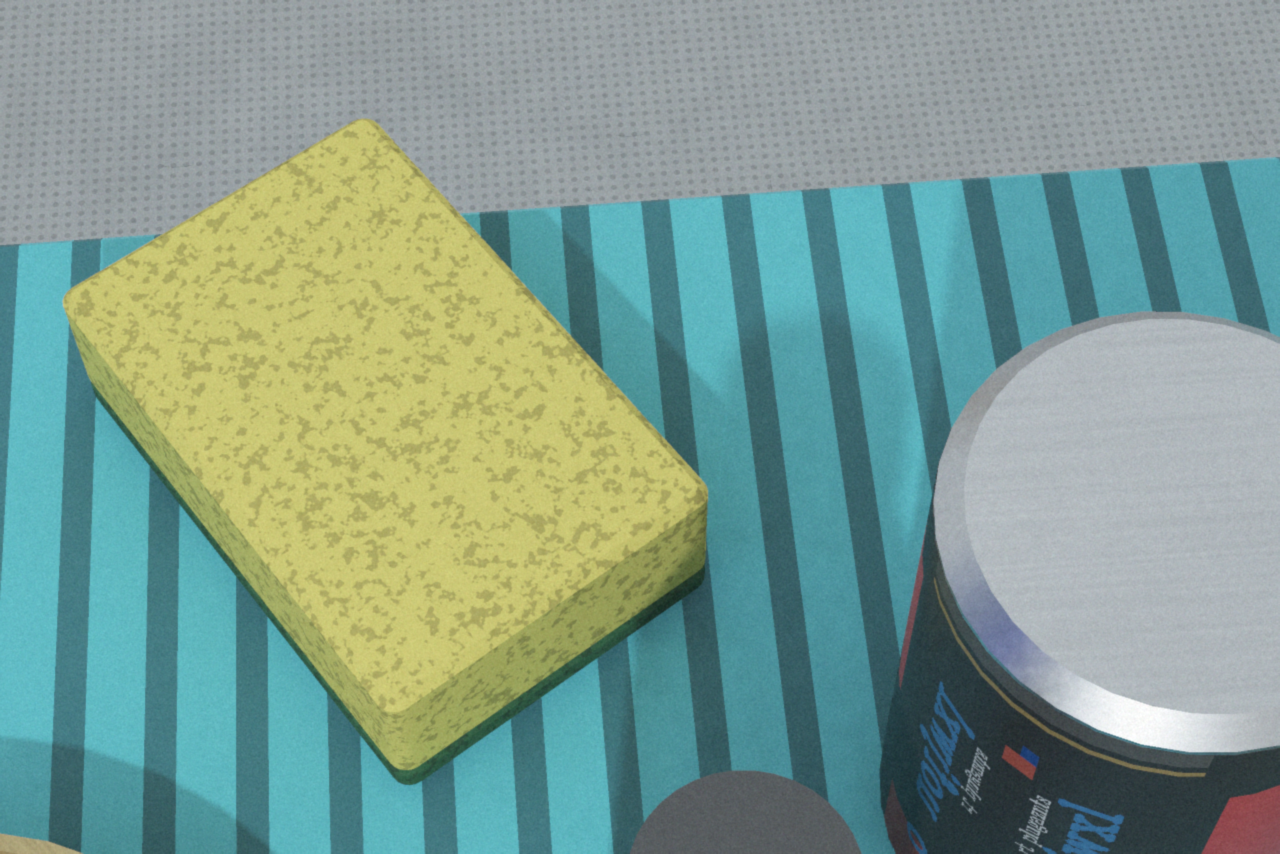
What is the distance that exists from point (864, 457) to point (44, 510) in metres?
0.162

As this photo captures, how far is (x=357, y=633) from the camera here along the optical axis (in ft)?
1.447

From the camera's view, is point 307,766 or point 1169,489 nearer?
point 1169,489

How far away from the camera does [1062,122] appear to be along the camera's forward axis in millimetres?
1645

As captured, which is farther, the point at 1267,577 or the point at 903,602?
the point at 903,602

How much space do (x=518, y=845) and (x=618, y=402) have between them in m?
0.083

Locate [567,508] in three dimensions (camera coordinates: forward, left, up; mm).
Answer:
(454, 13, -15)

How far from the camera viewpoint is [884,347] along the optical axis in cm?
51.3

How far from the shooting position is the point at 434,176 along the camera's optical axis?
1624 millimetres

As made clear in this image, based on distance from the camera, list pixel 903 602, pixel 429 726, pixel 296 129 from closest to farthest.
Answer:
1. pixel 429 726
2. pixel 903 602
3. pixel 296 129

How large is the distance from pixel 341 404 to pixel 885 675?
0.114 metres

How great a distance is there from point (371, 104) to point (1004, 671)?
4.386 feet

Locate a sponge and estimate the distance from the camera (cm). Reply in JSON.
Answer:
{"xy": [391, 445], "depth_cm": 46.1}

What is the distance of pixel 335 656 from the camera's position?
444mm

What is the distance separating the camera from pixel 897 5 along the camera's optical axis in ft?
5.566

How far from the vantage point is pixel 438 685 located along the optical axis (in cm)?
43.8

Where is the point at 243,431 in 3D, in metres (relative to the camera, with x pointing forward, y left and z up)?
(0.462, 0.073, -0.001)

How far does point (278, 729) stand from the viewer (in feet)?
1.543
